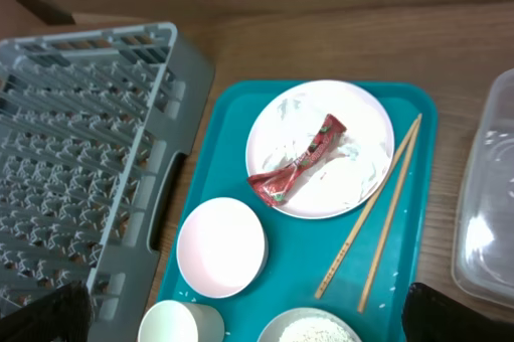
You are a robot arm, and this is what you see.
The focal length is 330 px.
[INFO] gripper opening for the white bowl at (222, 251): 4.7 in
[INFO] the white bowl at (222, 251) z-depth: 17.0 in
